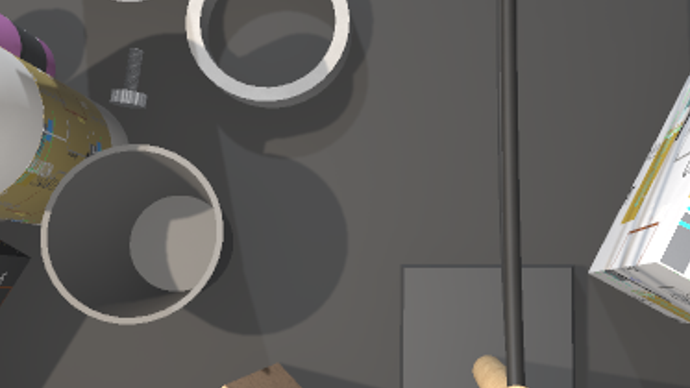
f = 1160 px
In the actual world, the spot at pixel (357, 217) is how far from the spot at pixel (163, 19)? Roughly 16 centimetres in a straight line.
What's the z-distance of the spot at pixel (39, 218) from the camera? The camera is 62 centimetres from the spot at pixel (39, 218).
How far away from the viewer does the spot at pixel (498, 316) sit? Somewhere near 65 centimetres.
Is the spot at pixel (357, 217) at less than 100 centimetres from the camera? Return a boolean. True
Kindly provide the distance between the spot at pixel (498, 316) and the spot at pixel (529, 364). Roughly 3 centimetres.
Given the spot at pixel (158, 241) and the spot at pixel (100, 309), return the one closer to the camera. The spot at pixel (100, 309), by the look of it.
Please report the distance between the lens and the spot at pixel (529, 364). I'd say 64 centimetres.
